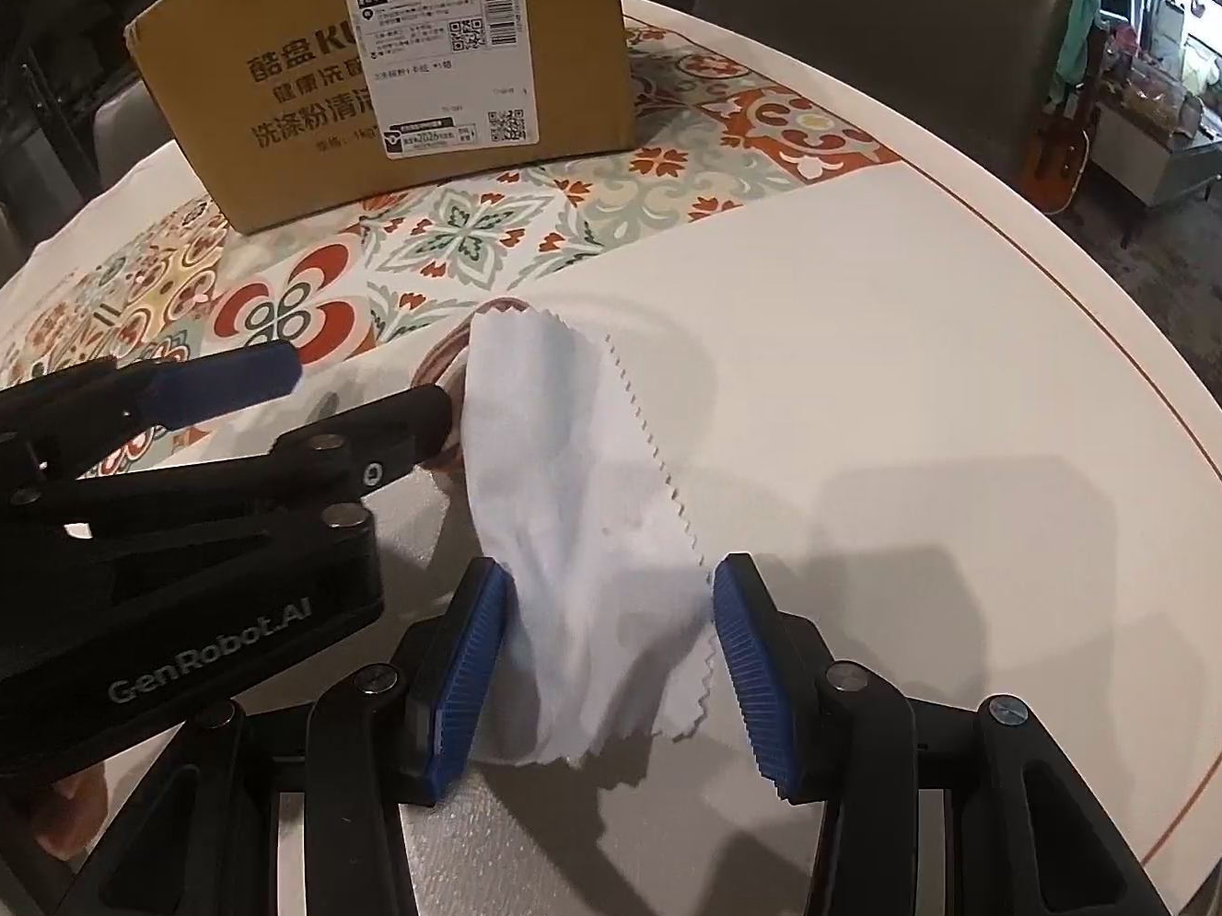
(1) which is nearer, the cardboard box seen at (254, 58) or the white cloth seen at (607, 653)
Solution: The white cloth is nearer the lens.
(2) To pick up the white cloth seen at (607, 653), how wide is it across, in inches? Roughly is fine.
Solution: I'd estimate 2 in.
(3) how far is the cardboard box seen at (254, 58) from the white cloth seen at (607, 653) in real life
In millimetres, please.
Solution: It comes to 266 mm.
